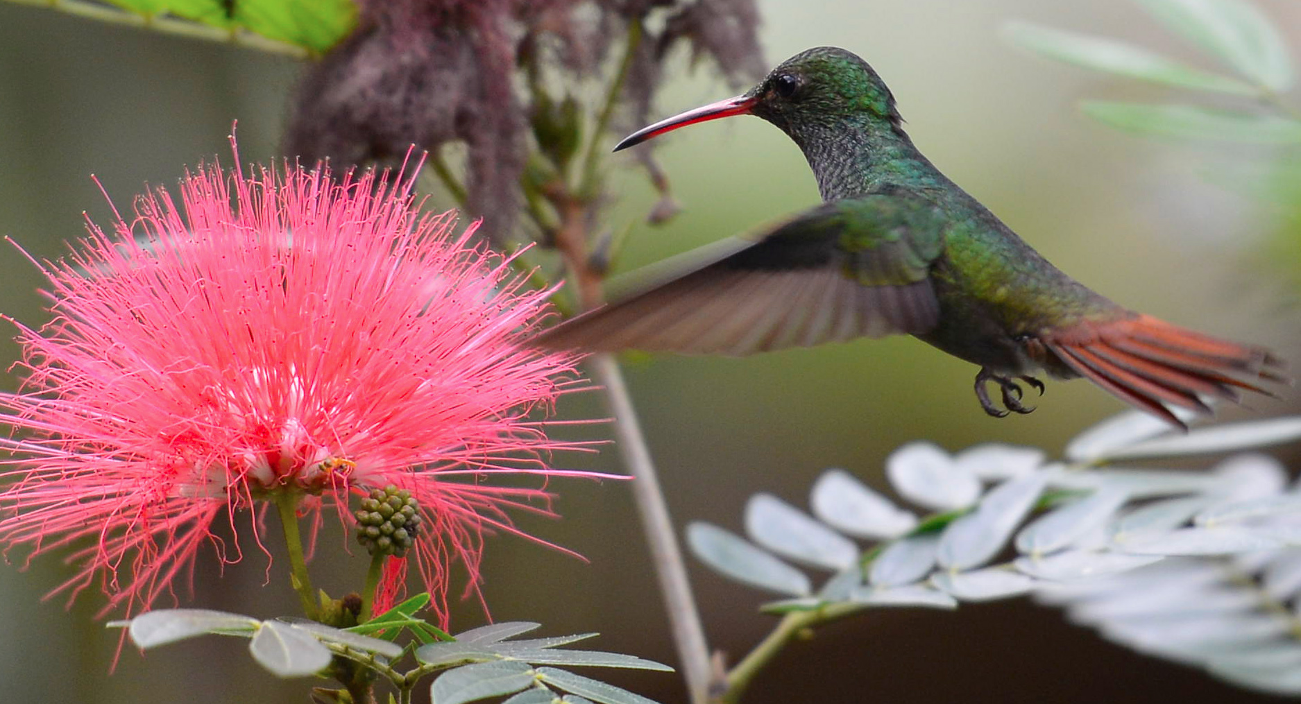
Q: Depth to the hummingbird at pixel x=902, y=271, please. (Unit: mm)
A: 248 millimeters.
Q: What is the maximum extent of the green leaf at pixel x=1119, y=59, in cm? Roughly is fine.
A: 4 centimeters.
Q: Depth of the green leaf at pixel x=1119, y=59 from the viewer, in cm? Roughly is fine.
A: 29 centimeters.
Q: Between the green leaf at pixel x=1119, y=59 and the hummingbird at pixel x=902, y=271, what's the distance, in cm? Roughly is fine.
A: 7 centimeters.
